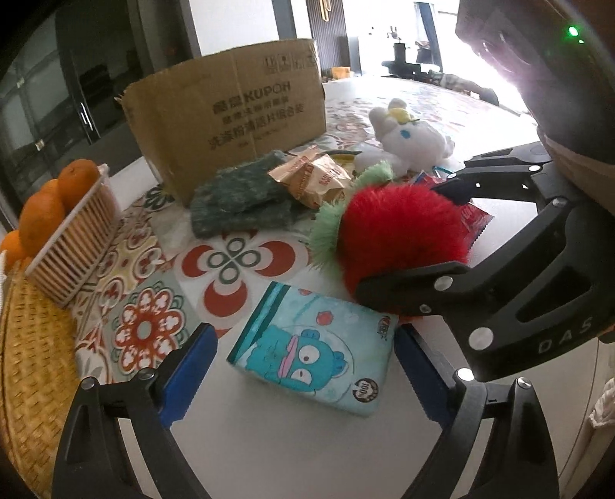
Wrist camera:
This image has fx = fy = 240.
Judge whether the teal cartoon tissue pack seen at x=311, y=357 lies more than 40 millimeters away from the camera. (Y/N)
Y.
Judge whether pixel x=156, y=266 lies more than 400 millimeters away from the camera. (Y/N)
N.
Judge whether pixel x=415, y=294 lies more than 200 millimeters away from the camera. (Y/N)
N.
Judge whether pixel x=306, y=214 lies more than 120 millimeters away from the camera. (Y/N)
Y.
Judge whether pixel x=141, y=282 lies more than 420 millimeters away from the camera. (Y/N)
N.
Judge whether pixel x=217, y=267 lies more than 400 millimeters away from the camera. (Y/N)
N.
